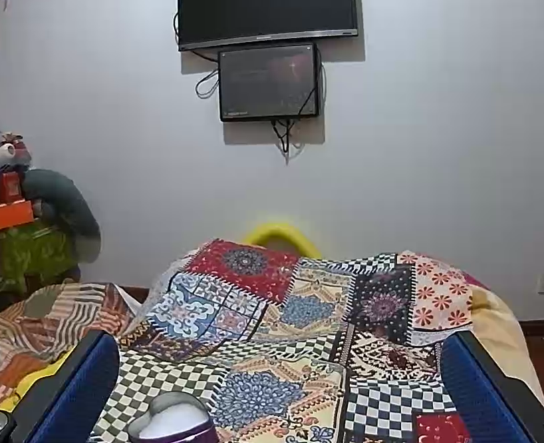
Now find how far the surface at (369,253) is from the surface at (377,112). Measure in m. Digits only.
0.57
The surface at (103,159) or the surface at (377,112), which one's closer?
surface at (377,112)
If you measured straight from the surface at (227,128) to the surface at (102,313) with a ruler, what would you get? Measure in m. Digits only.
0.90
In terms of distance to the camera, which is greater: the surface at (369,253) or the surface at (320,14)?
surface at (369,253)
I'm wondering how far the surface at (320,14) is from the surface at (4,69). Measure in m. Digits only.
1.74
